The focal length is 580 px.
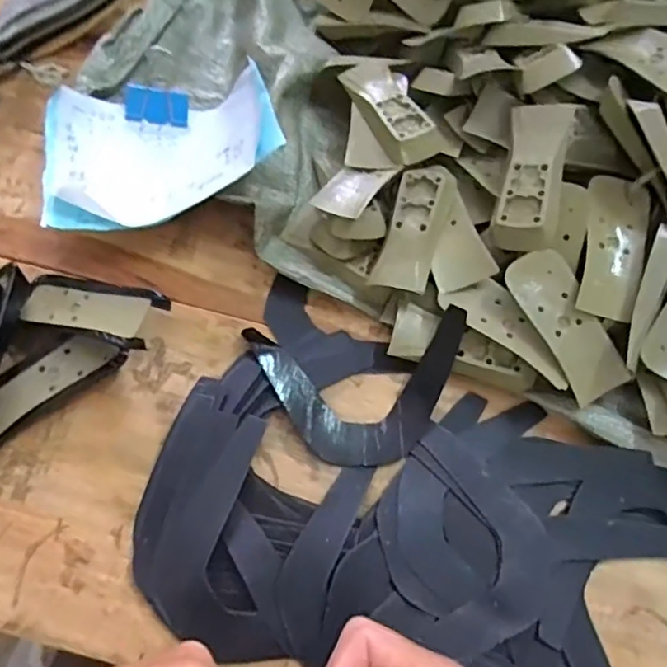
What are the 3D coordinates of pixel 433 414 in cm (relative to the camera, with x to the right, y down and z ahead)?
(7.1, 5.7, 41.3)

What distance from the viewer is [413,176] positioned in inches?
17.36

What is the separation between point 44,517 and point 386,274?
27.8 cm

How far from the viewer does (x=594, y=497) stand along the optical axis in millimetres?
393

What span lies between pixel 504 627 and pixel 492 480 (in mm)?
89

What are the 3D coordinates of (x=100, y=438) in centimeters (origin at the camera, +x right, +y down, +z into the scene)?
(-16.0, 7.2, 39.8)

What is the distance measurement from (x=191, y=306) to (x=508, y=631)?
0.306 meters

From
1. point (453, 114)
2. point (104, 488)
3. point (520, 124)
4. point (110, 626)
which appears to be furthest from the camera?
point (453, 114)

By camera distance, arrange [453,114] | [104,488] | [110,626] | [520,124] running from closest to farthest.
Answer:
[110,626]
[104,488]
[520,124]
[453,114]

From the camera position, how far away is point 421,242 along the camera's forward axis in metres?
0.429

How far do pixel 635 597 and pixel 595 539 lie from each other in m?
0.042

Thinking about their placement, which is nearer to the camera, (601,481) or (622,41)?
(601,481)

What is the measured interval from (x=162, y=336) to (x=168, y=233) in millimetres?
90

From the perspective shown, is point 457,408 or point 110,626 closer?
point 110,626

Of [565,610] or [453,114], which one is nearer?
[565,610]

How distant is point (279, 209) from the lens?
0.438 meters

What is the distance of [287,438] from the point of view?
40.6 centimetres

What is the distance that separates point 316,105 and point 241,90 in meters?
0.064

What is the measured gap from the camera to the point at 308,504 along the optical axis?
1.247ft

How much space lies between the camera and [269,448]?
40.2 cm

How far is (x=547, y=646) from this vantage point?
354mm

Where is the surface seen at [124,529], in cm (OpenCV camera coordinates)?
(-13.4, 12.6, 37.4)

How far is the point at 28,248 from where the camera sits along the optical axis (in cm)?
45.2
